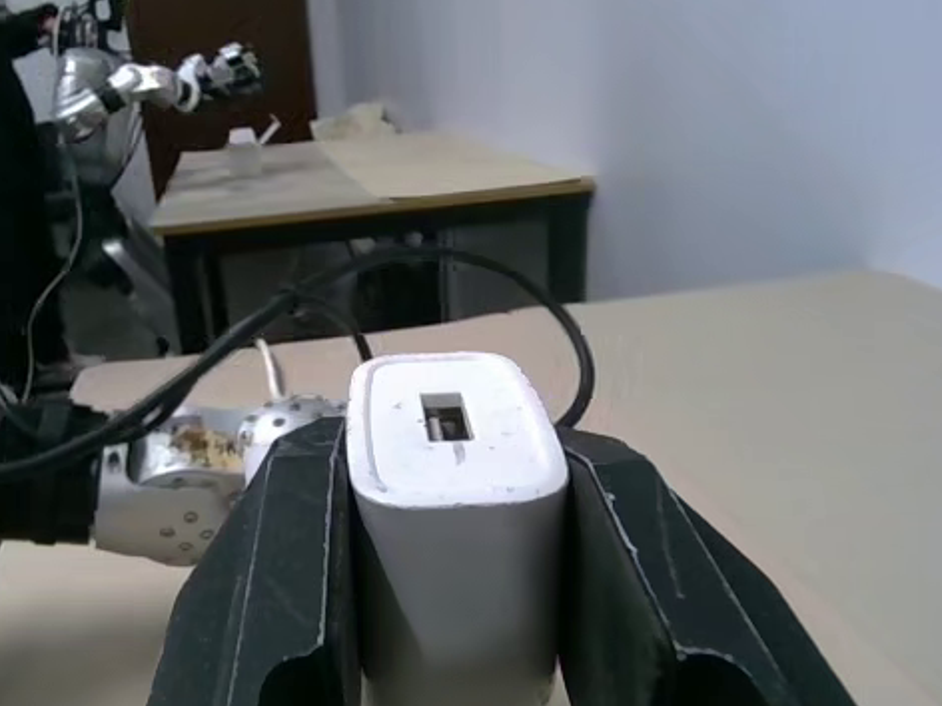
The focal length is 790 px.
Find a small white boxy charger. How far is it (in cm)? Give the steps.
Position in the image: (454, 451)
Edge pixels: (368, 587), (555, 576)
Span in the image = √((555 - 368)² + (587 - 576)²) = 187 px
Real span ≈ 1.9 cm
Distance from the camera = focal length · real span / span in the image = 790 · 1.9 / 187 = 8.0 cm
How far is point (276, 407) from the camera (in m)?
0.334
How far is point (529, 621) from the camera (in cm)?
8.0
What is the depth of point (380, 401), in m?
0.090
